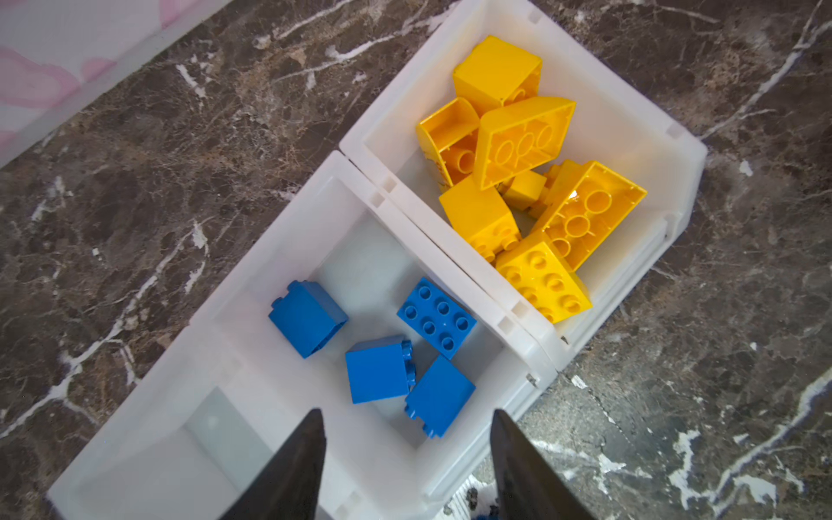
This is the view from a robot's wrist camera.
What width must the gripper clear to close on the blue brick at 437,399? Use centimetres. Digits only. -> 3.3
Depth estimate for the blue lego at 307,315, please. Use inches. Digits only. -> 7.7
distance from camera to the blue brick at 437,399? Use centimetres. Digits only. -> 20.2
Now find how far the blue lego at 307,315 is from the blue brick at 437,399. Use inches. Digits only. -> 4.1
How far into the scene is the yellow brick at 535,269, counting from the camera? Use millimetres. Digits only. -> 164
